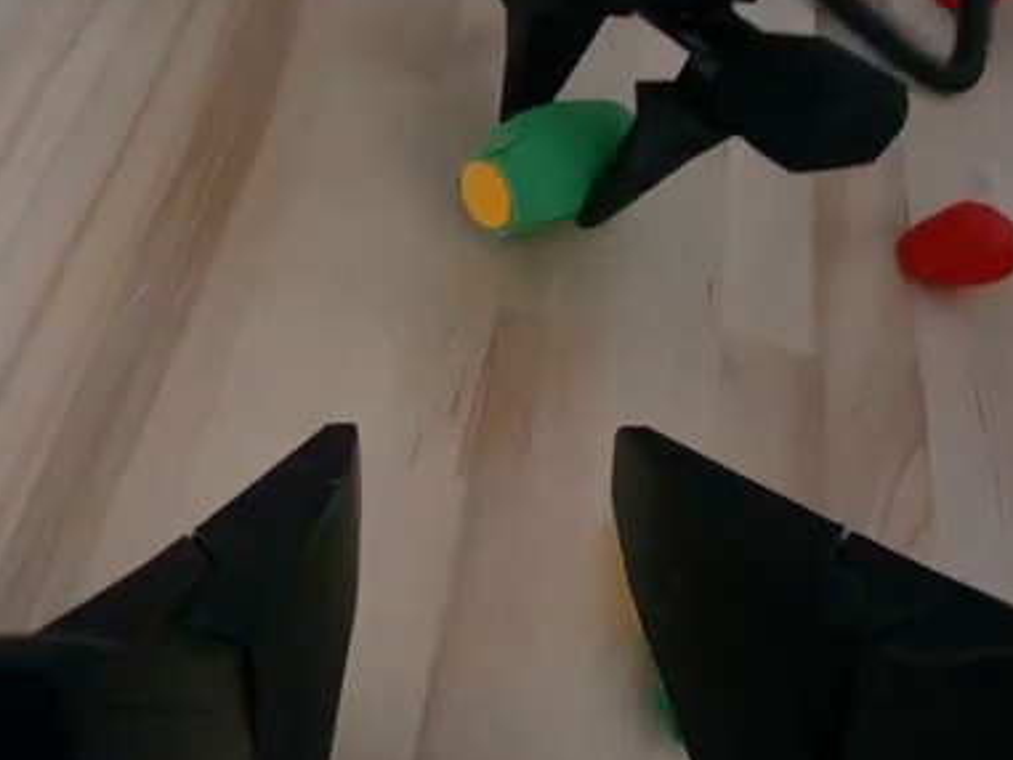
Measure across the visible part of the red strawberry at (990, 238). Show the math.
Actual span ≈ 3.2 cm
Endpoints: (990, 208), (990, 283)
Apparent span = 283 - 208 = 75 px
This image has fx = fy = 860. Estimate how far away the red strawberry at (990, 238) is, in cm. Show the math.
Depth = focal length * actual span / apparent span = 860 * 3.2 / 75 = 36.7 cm
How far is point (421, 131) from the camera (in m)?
0.38
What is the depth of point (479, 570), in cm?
29.4
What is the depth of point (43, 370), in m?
0.30
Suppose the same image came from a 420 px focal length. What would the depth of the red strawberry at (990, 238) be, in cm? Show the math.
Depth = focal length * actual span / apparent span = 420 * 3.2 / 75 = 17.9 cm
